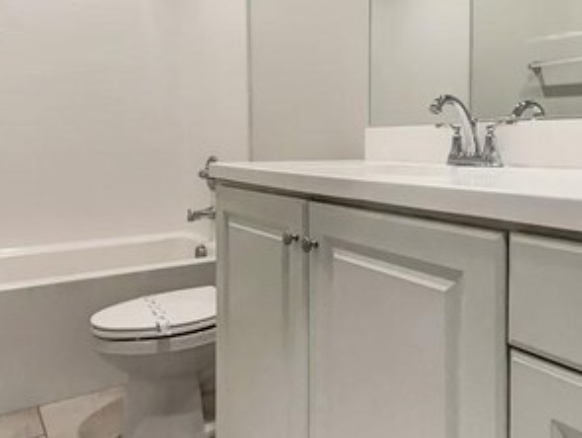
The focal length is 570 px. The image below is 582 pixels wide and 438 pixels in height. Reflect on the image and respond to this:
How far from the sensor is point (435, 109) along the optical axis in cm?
141

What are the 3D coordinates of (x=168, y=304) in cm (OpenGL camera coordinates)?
(-39, -28, -188)

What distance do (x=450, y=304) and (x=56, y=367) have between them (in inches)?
73.9

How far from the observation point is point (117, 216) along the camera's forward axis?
299 centimetres

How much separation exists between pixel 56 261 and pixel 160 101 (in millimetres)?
972

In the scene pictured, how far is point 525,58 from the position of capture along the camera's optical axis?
1.35 meters

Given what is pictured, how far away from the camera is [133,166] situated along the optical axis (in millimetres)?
3028

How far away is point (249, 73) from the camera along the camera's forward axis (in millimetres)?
2398

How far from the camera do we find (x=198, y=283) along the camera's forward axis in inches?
97.6

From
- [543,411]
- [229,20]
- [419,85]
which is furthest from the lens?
[229,20]

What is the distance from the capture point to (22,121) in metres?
2.76

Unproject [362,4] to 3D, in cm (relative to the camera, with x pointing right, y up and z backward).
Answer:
(24, 69, -186)

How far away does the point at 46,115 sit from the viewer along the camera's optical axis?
2.81 meters

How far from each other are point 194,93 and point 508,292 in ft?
8.49

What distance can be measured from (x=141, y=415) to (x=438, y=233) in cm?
140

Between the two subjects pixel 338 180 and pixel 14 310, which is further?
pixel 14 310

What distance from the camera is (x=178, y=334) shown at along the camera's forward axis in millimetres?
1681

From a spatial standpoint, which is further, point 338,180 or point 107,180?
point 107,180

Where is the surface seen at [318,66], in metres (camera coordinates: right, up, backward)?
(0.10, 0.53, -2.02)

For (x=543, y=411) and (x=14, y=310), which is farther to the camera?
(x=14, y=310)

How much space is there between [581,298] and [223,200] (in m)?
0.96

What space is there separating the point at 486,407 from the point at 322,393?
1.26 ft

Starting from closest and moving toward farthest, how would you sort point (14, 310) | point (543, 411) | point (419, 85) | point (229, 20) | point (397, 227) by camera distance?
point (543, 411)
point (397, 227)
point (419, 85)
point (14, 310)
point (229, 20)
